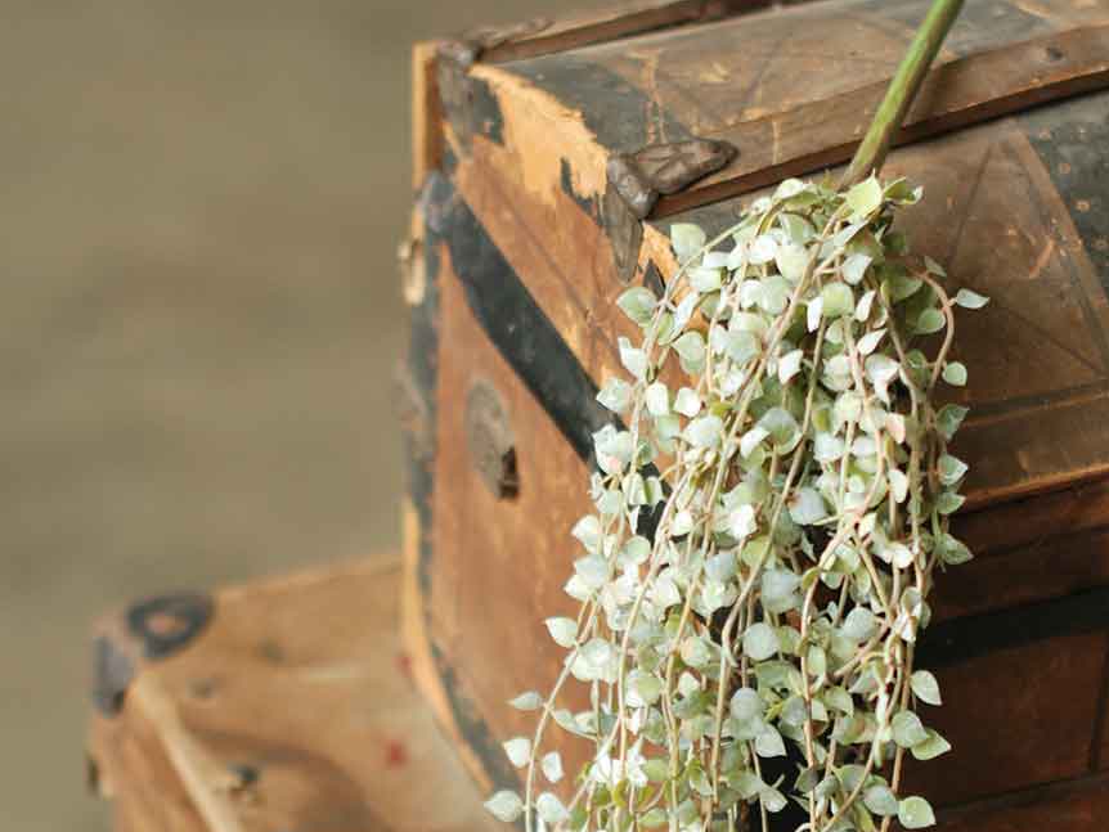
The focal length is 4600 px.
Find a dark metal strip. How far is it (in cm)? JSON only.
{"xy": [515, 318], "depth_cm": 113.6}
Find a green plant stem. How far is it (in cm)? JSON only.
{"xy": [903, 85], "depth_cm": 105.9}
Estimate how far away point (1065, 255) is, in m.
1.077
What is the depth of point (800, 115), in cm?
107.9
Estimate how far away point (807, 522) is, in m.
1.005
